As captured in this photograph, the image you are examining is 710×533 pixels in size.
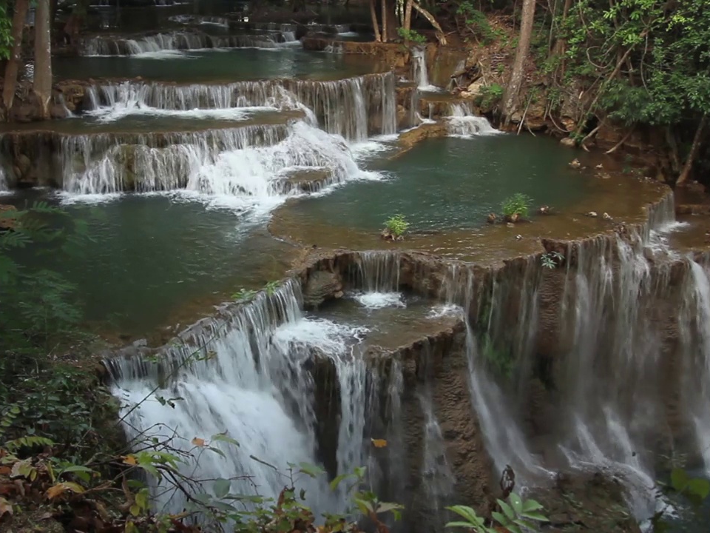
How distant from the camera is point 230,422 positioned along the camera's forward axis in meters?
6.85

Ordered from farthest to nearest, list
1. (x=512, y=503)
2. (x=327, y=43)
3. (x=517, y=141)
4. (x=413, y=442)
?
(x=327, y=43)
(x=517, y=141)
(x=413, y=442)
(x=512, y=503)

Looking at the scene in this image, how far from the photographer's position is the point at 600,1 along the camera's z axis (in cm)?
1441

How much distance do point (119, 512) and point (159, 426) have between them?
2.71 m

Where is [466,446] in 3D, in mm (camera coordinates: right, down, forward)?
(1096, 1768, 7415)

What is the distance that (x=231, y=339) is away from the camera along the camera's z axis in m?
7.19

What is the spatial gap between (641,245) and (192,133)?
21.8ft

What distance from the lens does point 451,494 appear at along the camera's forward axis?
7.30 meters

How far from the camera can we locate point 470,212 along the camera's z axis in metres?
10.2

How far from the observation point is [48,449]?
3.72m

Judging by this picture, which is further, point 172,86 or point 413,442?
point 172,86

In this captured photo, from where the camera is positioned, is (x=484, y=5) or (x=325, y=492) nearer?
(x=325, y=492)

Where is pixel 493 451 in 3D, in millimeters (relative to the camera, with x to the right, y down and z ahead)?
(1518, 2029, 8244)

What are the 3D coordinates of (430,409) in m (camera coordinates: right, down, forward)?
(0.75, 1.42, 7.47)

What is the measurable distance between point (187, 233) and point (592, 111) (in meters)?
8.54

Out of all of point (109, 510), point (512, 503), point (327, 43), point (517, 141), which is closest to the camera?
point (512, 503)

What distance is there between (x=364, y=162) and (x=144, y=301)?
6.20 metres

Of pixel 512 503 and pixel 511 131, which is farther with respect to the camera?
pixel 511 131

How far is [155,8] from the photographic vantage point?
27.0 meters

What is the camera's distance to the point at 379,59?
18.5 m

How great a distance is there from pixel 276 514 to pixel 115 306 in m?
4.79

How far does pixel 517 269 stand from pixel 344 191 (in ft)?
11.6

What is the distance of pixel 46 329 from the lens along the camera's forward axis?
4.89 metres
